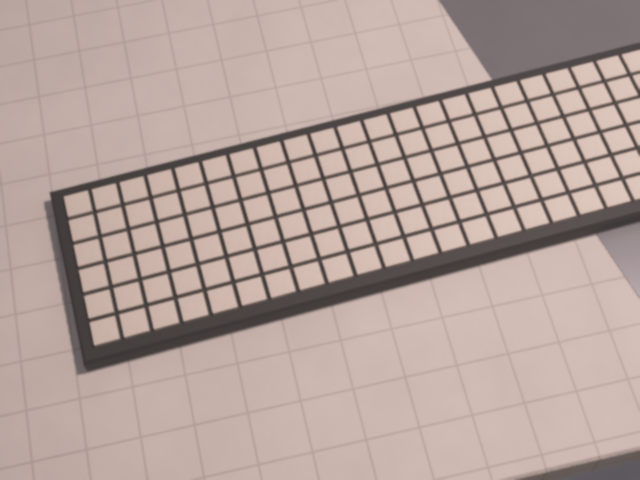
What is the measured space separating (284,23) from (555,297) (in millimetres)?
288

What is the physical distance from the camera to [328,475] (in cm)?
66.3

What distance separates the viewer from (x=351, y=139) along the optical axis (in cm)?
75.1

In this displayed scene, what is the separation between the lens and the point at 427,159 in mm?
743

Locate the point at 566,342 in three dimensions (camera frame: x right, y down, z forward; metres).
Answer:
(0.156, 0.065, 0.699)

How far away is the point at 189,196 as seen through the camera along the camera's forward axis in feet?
2.41

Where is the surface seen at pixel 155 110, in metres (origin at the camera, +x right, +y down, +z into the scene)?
(-0.117, -0.092, 0.788)

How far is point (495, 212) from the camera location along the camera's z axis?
72.6 cm

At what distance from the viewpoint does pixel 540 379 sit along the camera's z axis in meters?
0.69

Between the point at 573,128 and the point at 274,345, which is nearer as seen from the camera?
the point at 274,345

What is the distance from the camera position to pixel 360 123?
0.76m

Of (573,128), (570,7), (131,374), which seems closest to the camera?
(131,374)

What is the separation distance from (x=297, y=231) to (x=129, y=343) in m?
0.13

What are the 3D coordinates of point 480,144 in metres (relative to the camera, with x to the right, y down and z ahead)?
(0.109, -0.065, 0.747)

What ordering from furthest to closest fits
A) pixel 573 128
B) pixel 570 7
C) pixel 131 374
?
pixel 570 7 > pixel 573 128 > pixel 131 374

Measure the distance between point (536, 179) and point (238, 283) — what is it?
0.687ft

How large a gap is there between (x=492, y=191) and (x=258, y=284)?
16.7cm

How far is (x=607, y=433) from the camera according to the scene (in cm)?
67.1

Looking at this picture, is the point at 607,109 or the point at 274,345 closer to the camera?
the point at 274,345

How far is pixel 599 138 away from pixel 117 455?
37.8 cm

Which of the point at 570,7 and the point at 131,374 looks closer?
the point at 131,374

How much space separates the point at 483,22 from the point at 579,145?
0.13m

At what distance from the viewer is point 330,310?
28.07 inches
